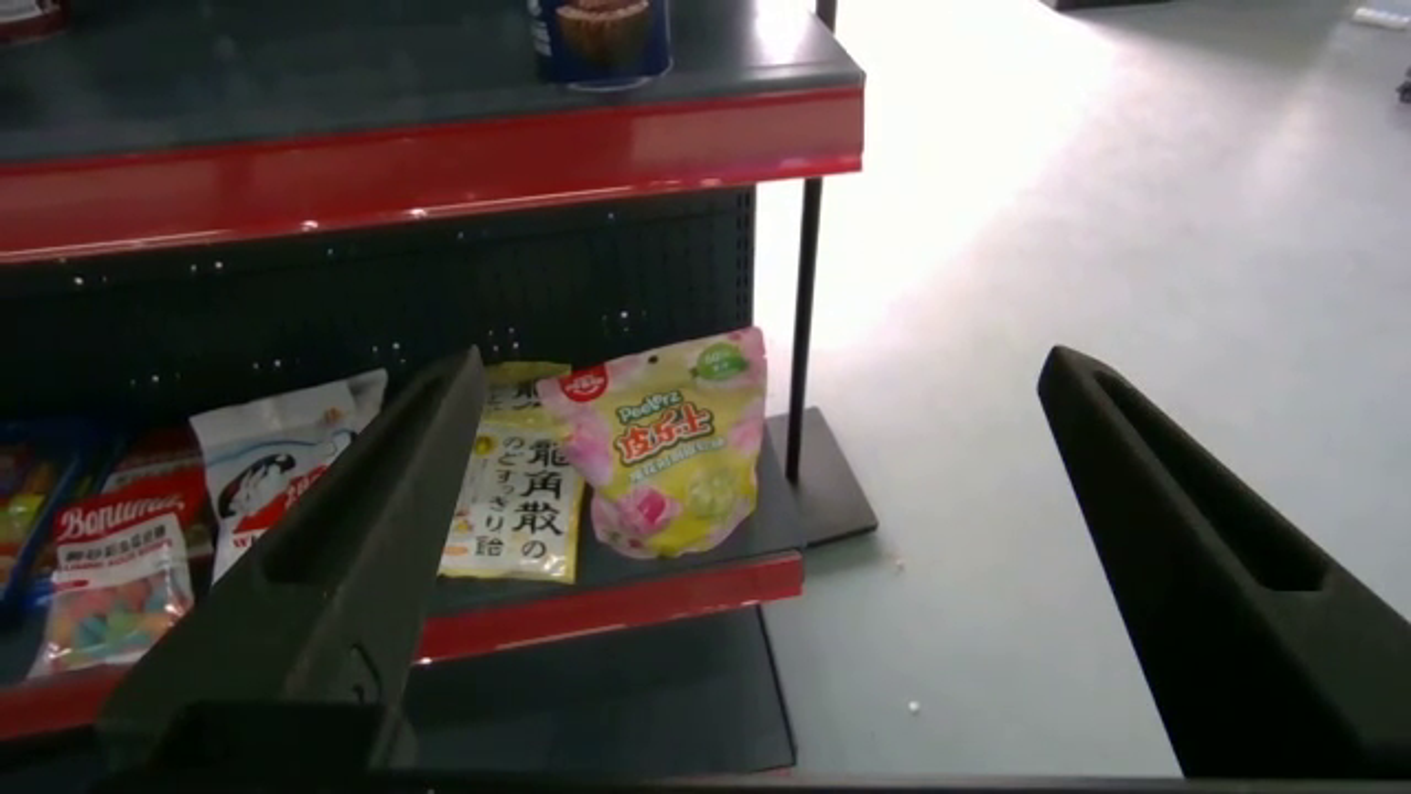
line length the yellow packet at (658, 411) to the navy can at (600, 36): 30.7 cm
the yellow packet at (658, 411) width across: 15.4 cm
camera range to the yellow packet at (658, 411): 57.7 cm
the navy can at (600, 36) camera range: 32.4 cm
